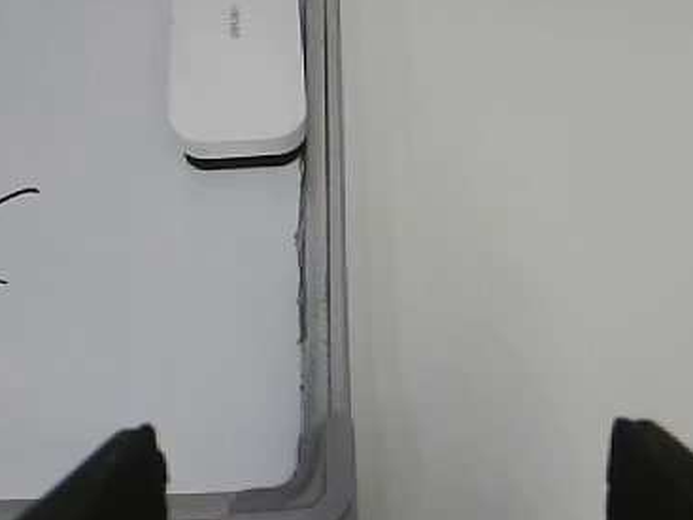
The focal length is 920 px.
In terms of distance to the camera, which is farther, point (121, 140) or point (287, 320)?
point (121, 140)

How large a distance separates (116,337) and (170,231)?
5.7 centimetres

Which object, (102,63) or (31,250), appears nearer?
(31,250)

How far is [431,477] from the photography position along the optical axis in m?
0.35

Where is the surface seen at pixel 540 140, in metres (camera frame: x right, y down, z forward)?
(0.097, -0.059, 0.459)

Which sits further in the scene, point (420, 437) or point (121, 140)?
point (121, 140)

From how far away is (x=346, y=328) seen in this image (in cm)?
38.4

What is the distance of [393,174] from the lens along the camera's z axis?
1.461 ft

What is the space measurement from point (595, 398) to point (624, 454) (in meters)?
0.27

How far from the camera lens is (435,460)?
351 millimetres

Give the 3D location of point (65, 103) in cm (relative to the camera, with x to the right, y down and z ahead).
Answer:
(-13.8, -7.7, 46.9)

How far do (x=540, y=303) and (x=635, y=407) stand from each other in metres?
0.06

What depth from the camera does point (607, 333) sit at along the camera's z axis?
38.6 centimetres

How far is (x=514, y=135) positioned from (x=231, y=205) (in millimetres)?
147

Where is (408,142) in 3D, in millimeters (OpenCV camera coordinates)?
(31, -58, 459)

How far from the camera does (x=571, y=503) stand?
1.112 ft

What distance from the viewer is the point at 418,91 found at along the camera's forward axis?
0.48 metres

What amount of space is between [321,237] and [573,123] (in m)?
0.16

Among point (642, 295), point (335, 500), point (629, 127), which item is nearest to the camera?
point (335, 500)

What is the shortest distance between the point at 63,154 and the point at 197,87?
0.07m

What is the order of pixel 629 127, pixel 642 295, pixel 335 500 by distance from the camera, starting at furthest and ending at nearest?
pixel 629 127 > pixel 642 295 > pixel 335 500

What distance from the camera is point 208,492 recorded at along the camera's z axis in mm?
335

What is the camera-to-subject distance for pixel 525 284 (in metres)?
0.40
